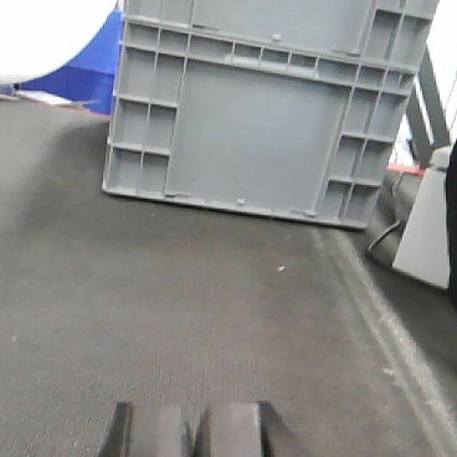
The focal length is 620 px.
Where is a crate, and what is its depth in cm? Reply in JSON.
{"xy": [268, 104], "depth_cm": 86.7}
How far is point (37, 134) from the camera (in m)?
1.174
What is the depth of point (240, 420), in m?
0.104
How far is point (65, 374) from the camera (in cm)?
46.3
